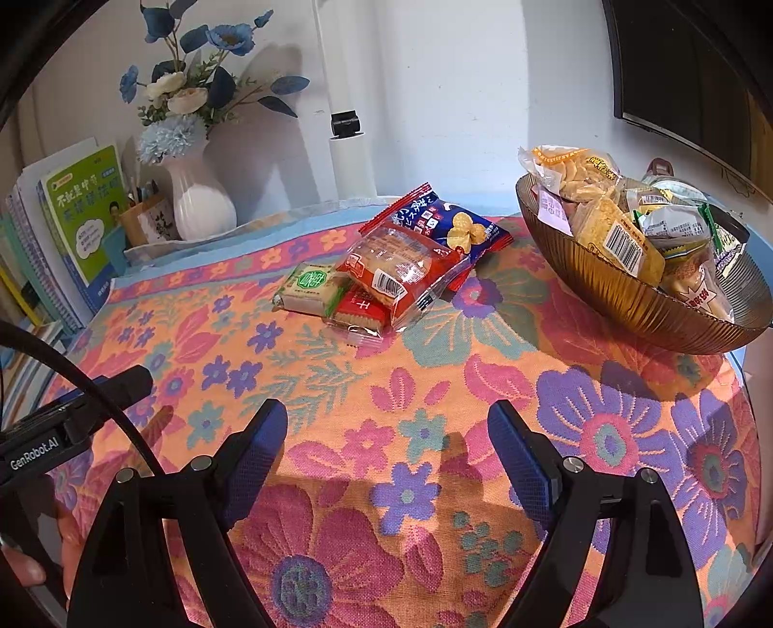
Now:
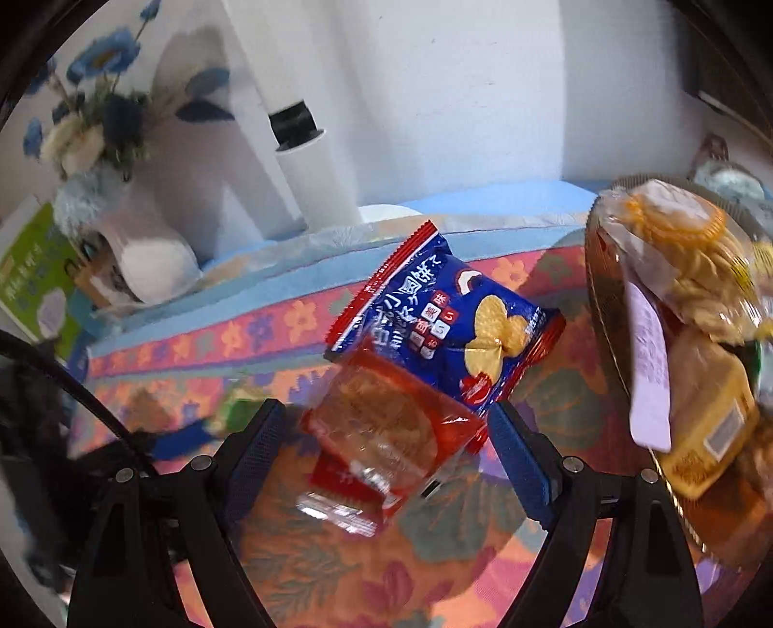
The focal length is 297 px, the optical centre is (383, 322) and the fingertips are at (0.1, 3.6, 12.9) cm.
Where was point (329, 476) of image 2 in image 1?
[350, 306]
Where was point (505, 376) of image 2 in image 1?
[472, 253]
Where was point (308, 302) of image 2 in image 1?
[340, 230]
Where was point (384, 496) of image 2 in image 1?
[395, 294]
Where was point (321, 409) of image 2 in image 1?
[354, 250]
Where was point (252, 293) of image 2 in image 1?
[294, 228]
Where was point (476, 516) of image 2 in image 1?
[462, 335]
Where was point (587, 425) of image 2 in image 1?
[534, 293]
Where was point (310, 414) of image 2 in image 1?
[345, 258]
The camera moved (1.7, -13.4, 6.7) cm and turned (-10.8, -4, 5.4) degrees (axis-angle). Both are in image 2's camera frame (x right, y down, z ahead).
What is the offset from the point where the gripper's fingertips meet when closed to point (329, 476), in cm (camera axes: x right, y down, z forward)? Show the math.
In image 1: (350, 306)
Lens distortion: too large to triangulate
Estimated depth ≈ 14.4 cm
Right of the camera ≈ -3.0 cm
Down from the camera ≈ 8.4 cm
From the fingertips = (right, down, depth) - fingertips = (-3.0, 8.4, 14.4) - (0.1, 3.6, 12.9) = (-3.1, 4.8, 1.5) cm
Between the fingers? no
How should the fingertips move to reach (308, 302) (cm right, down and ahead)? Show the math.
In image 1: (340, 230)
Lens distortion: small
Without the rotation = (340, 230) rotated by (10.8, 4, -5.4) degrees = (347, 169)
Parallax in y = 169 - 302 = -133 px
Pixels from centre = 169 - 322 = -153 px
Depth = (focal length * move down - pixels from centre * move ahead) / parallax = (297 * (-13.4) - (-153) * 6.7) / (-133) = (-3979.8 - (-1025.1)) / (-133) = -2954.7 / (-133) = 22.2 cm
Right of the camera ≈ -5.8 cm
Down from the camera ≈ -1.5 cm
From the fingertips = (right, down, depth) - fingertips = (-5.8, -1.5, 22.2) - (0.1, 3.6, 12.9) = (-5.9, -5.1, 9.3) cm
Between the fingers? no
